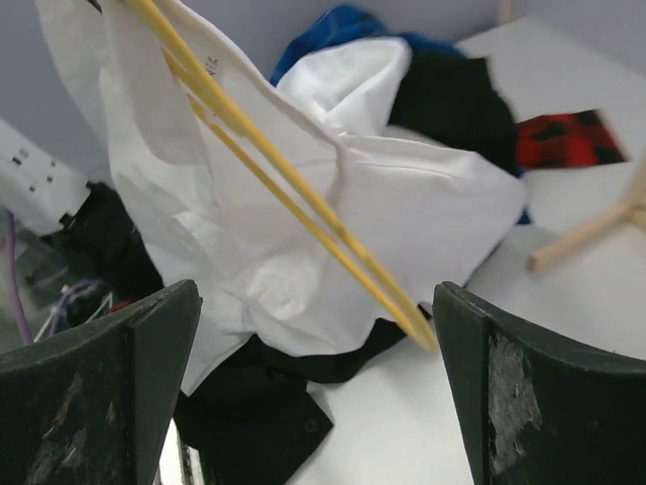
1. After a quarter turn to the right, which edge would the black garment @ (454, 96) be closer to, the top or bottom?
bottom
2. A hand reaching in from which edge of the photo is less likely to knock the black garment @ (454, 96), right or left?
left
